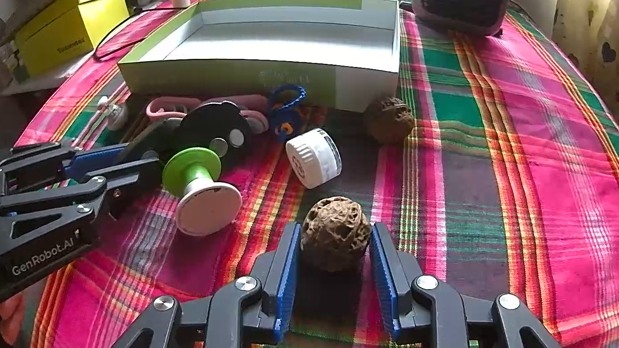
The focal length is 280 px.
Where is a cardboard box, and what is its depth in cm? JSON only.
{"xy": [330, 45], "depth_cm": 24.3}
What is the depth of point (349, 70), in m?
0.158
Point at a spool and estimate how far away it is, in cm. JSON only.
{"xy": [208, 205], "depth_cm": 11.2}
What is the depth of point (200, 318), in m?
0.062
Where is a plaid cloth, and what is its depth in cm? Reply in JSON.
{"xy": [515, 185], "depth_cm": 14.4}
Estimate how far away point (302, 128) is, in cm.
17.4
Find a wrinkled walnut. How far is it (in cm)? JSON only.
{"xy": [335, 228], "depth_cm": 10.2}
